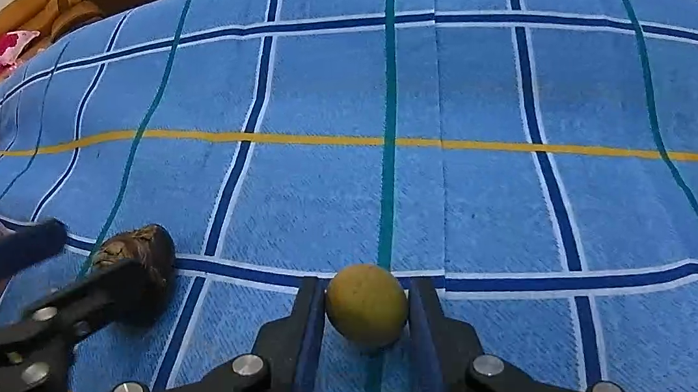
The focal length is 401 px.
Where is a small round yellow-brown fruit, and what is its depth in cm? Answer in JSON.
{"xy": [367, 304], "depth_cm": 11.4}
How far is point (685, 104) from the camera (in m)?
0.175
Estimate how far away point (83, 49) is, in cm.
27.8
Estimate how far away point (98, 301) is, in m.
0.109
